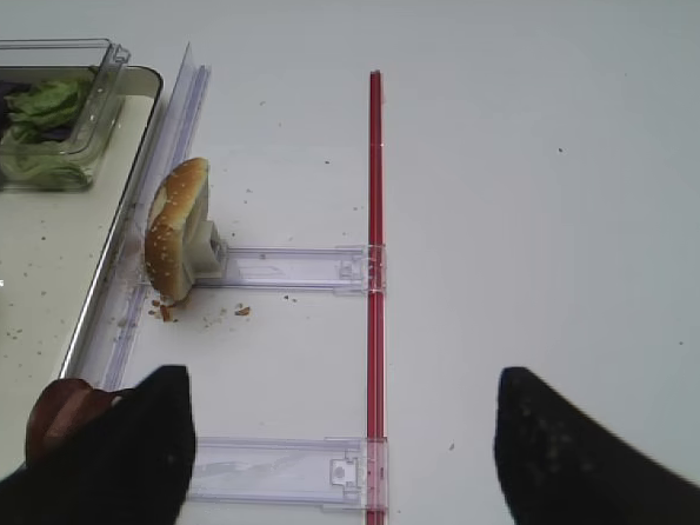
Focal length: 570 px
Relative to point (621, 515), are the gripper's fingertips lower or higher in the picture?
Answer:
Higher
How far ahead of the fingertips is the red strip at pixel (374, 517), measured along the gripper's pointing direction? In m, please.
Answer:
0.139 meters
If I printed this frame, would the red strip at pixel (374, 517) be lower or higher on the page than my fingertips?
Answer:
Lower
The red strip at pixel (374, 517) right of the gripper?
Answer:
Yes
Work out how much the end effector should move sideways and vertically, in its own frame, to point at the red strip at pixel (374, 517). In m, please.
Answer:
Right: 0.017 meters, then down: 0.175 meters
